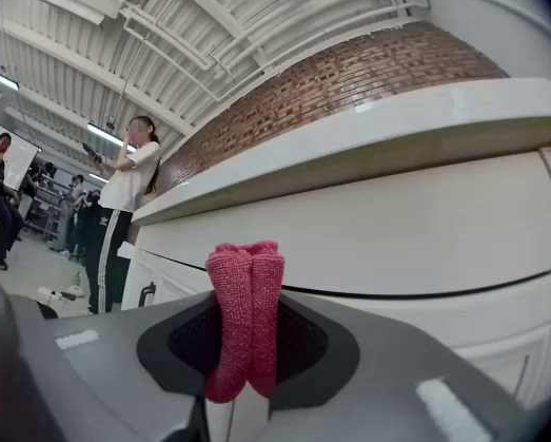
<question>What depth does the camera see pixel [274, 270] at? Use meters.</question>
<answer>0.091 meters</answer>
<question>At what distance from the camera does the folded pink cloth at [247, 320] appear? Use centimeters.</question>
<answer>8.1 centimeters</answer>
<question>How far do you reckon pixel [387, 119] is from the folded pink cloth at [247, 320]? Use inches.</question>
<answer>6.3 inches</answer>
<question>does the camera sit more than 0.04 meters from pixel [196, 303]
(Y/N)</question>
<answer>Y</answer>
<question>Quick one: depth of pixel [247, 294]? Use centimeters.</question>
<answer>8.2 centimeters</answer>
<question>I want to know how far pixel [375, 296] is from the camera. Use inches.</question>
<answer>4.0 inches</answer>
